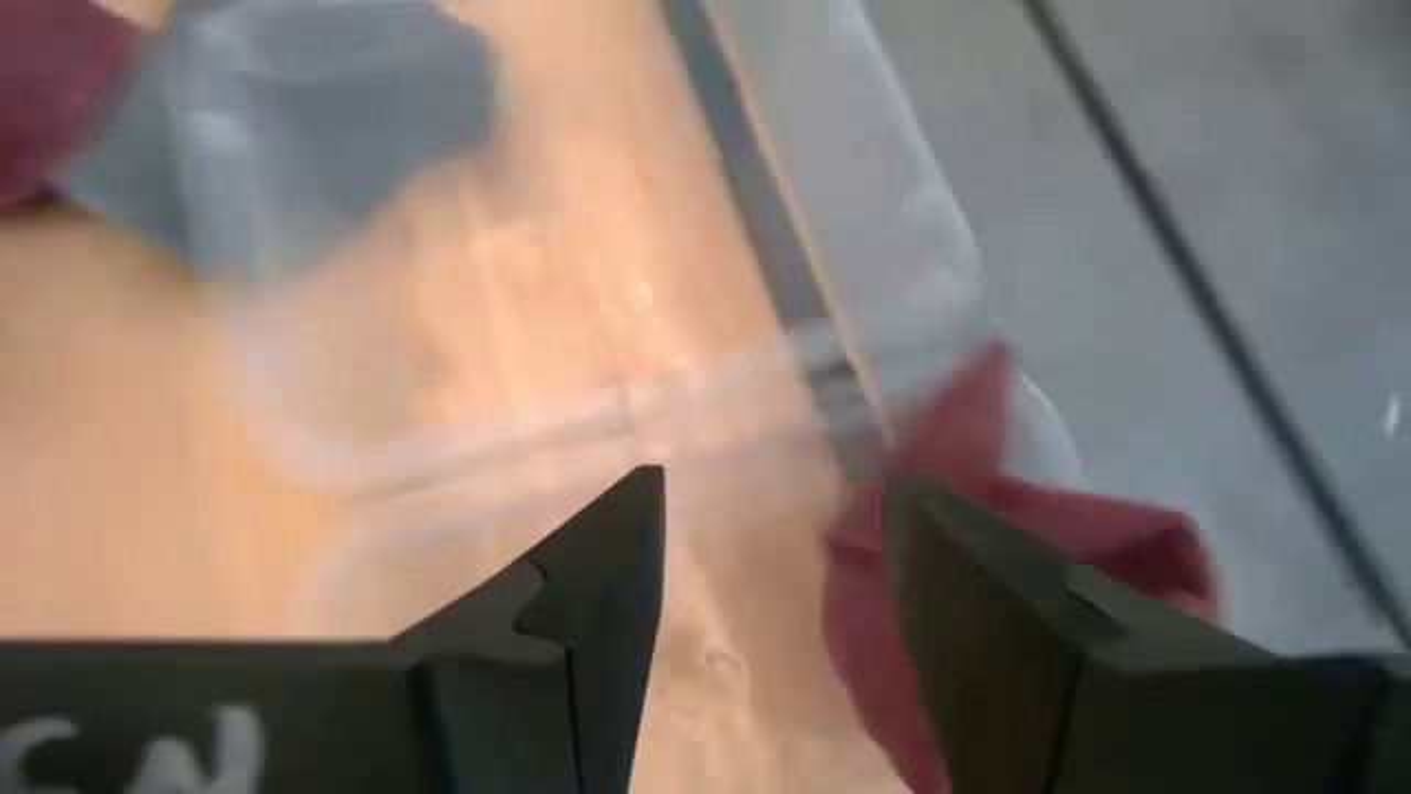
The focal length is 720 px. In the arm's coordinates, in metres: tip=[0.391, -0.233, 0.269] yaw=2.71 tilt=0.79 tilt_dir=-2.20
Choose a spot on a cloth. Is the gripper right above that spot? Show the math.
Cloth: pixel (1134, 539)
Where the gripper would land: (623, 651)
Gap right in the image ≈ 0.125 m
Gap up in the image ≈ 0.017 m
Image right, in the arm's axes = (cos(yaw), sin(yaw)) = (cos(2.71), sin(2.71)) = (-0.908, 0.418)
Image up, in the arm's axes = (-sin(yaw), cos(yaw)) = (-0.418, -0.908)
Move = gap right × image right + gap up × image up = 0.125 × (-0.908, 0.418) + 0.017 × (-0.418, -0.908) = (-0.121, 0.037) m
Goal = tip + move = (0.391, -0.233) + (-0.121, 0.037) = (0.270, -0.196) m
Distance to move = √((-0.121)² + 0.037²) = 0.127 m
Lined up (within 0.02 m)? 0.127 ≥ 0.02, so no
